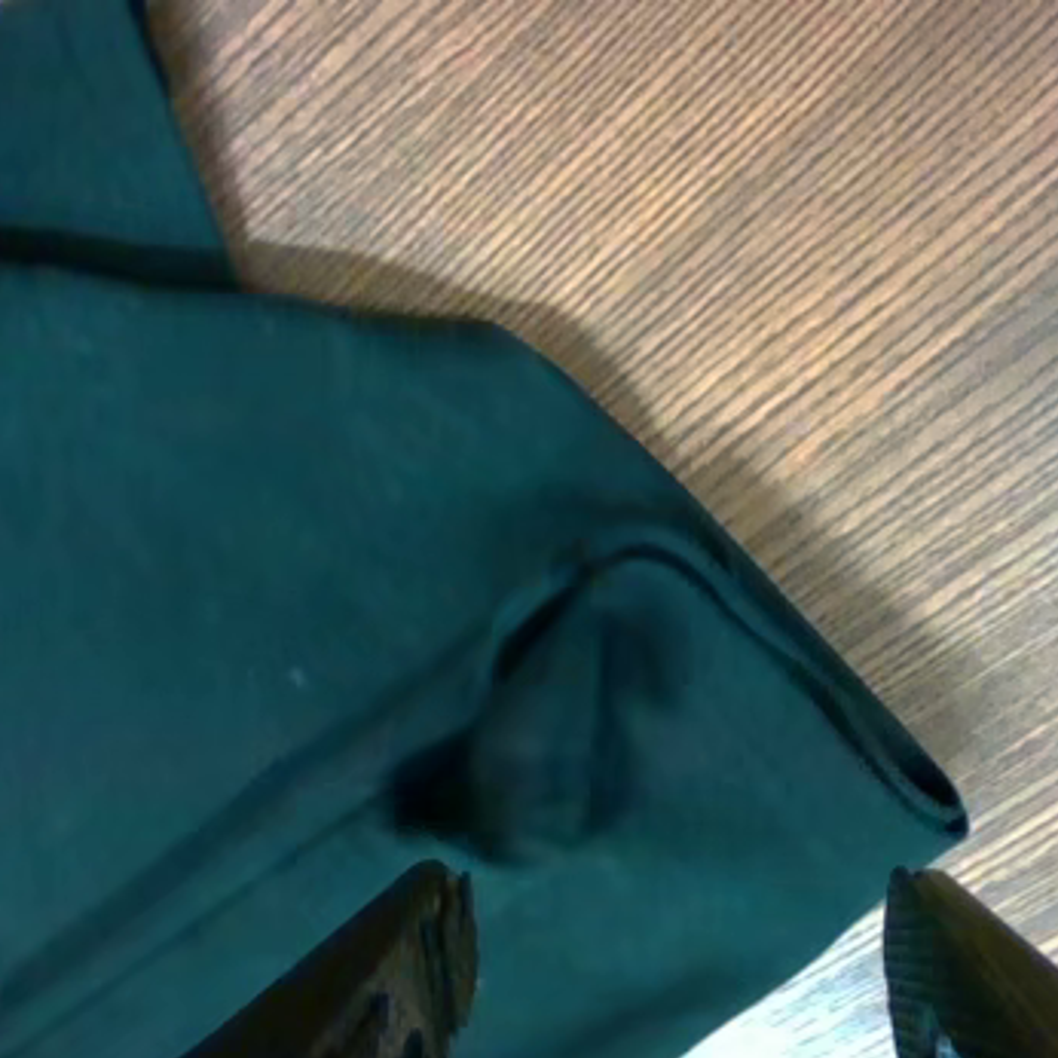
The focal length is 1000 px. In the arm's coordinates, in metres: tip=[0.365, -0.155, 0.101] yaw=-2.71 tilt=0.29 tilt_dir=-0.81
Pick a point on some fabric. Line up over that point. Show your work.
Fabric: pixel (230, 610)
Going straight down, the gripper lands at: (733, 638)
Offset right in the image ≈ -0.109 m
Offset up in the image ≈ 0.002 m
Image right, in the arm's axes = (cos(yaw), sin(yaw)) = (cos(-2.71), sin(-2.71)) = (-0.908, -0.418)
Image up, in the arm's axes = (-sin(yaw), cos(yaw)) = (0.418, -0.908)
Move = offset right × image right + offset up × image up = -0.109 × (-0.908, -0.418) + 0.002 × (0.418, -0.908) = (0.100, 0.044) m
New position = tip + move = (0.365, -0.155) + (0.100, 0.044) = (0.465, -0.111) m
Distance to move = √(0.100² + 0.044²) = 0.109 m
Lined up before moving (within 0.02 m)? 0.109 ≥ 0.02, so no
